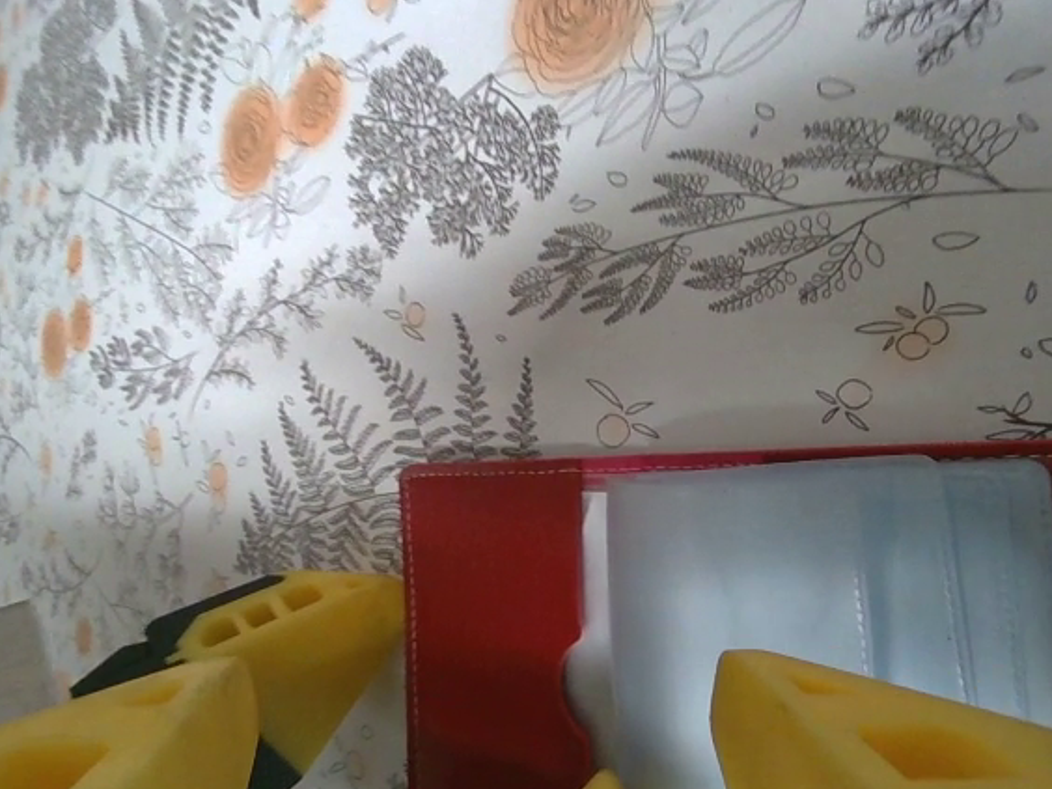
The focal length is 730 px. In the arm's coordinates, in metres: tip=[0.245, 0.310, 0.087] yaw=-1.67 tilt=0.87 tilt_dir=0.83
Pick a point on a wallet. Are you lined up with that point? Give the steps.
Wallet: at (825, 536)
Where the gripper would land if it went straight down: (712, 600)
Gap right in the picture: about 0.020 m
Gap up in the picture: about 0.013 m
Picture right, in the arm's axes = (cos(yaw), sin(yaw)) = (cos(-1.67), sin(-1.67)) = (-0.099, -0.995)
Picture up, in the arm's axes = (-sin(yaw), cos(yaw)) = (0.995, -0.099)
Move = gap right * picture right + gap up * picture up = 0.020 * (-0.099, -0.995) + 0.013 * (0.995, -0.099) = (0.011, -0.021) m
Target = tip + move = (0.245, 0.310) + (0.011, -0.021) = (0.256, 0.289) m
Length of the move = sqrt(0.011^2 + (-0.021)^2) = 0.024 m
Lined up (within 0.02 m)? 0.024 >= 0.02, so no
